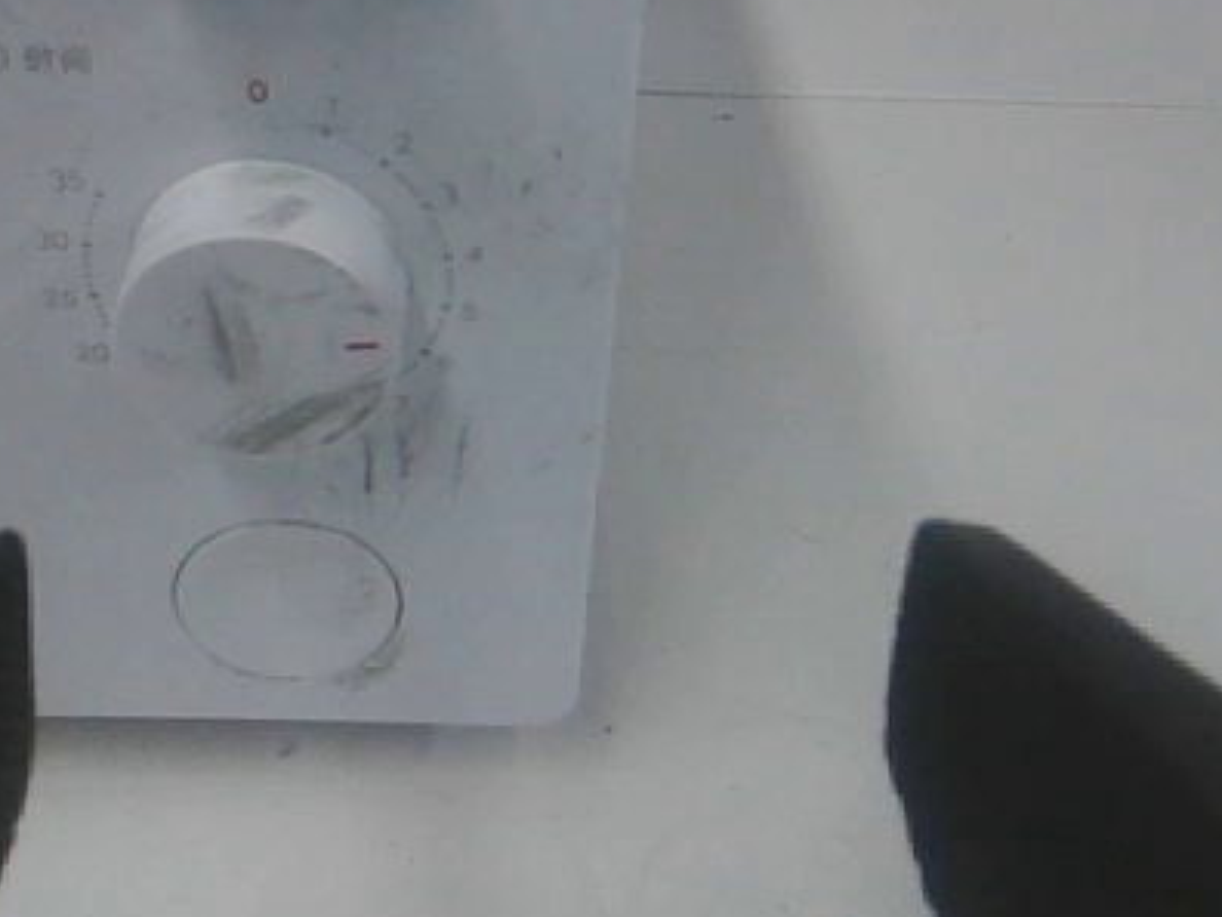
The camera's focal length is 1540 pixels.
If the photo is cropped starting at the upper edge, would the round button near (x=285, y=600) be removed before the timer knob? no
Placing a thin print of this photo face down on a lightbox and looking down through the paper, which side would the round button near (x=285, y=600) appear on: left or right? right
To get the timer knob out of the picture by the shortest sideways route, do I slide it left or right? left
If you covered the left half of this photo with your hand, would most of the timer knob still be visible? no
